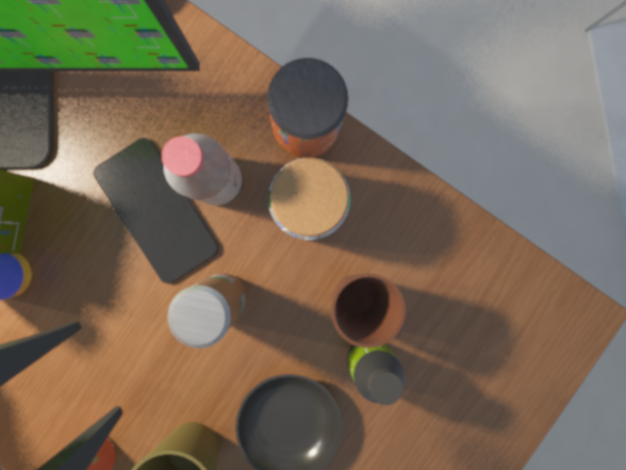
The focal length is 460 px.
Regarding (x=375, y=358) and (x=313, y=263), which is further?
(x=313, y=263)

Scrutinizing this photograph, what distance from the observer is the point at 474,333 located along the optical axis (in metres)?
0.527

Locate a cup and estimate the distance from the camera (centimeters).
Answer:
(176, 467), 51.2 centimeters

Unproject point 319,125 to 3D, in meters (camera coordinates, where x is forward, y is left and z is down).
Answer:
(0.411, -0.006, -0.098)

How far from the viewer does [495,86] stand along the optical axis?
1300 mm

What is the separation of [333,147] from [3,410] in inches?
18.67

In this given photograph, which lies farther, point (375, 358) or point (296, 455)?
point (296, 455)

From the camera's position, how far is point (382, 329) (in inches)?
17.54

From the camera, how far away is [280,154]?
0.519m

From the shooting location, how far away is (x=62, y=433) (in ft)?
1.678

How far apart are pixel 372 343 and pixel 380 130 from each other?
960 millimetres

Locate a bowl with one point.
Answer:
(289,427)

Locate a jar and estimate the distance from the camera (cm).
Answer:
[309,198], 41.8 cm

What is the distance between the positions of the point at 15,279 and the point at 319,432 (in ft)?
1.208

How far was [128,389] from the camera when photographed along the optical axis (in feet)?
1.686

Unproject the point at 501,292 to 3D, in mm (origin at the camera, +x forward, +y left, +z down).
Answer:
(528, -215, 65)

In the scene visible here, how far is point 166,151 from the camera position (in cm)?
35.3

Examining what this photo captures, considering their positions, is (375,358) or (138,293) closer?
(375,358)

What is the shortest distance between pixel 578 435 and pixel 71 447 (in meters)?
1.430

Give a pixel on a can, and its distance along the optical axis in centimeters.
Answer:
[307,106], 41.0 centimeters

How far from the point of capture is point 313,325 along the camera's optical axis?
52.1 cm
